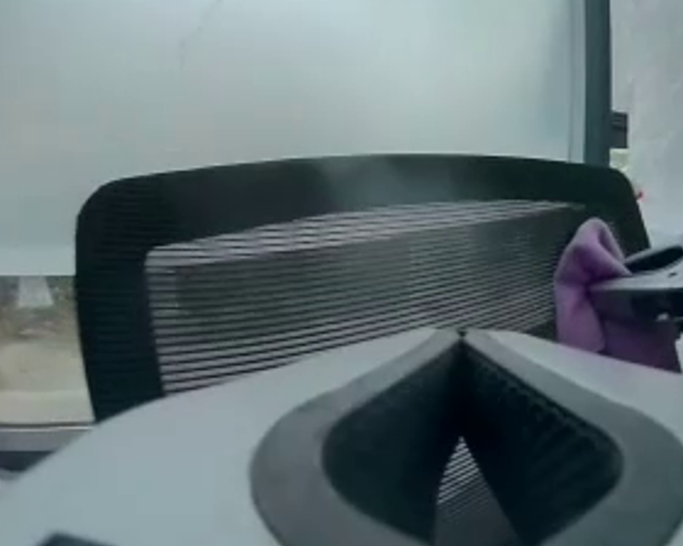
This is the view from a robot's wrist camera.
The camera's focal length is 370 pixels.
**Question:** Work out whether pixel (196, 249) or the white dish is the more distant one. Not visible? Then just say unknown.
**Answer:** unknown

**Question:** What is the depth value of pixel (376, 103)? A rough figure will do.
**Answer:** 74 cm

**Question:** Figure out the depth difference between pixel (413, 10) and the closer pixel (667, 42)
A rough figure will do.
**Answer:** 28 cm

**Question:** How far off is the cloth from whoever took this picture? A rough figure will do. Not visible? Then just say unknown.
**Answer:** 27 cm

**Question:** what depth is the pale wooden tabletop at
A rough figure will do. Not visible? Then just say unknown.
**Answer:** unknown

